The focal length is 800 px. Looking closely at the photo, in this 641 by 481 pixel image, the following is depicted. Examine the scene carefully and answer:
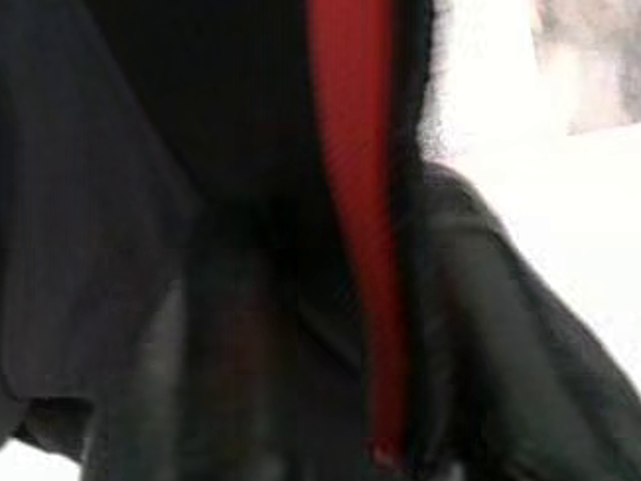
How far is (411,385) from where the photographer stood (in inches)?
2.74

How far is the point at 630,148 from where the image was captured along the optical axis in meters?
1.112

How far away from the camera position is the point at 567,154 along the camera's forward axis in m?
1.076

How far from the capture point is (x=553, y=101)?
108.8 cm

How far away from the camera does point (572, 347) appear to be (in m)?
0.067
